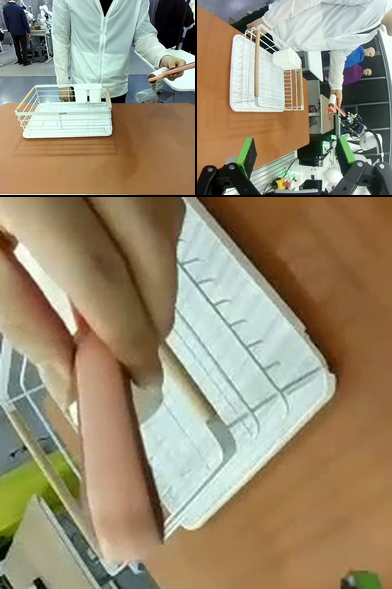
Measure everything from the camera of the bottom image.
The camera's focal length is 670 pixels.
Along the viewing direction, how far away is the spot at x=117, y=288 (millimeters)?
238

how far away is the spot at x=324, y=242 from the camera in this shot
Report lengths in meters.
0.535

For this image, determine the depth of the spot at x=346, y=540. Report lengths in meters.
0.670

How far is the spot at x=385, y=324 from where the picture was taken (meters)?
0.520

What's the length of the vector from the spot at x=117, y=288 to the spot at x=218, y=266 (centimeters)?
39.3

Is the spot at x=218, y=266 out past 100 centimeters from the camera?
No.

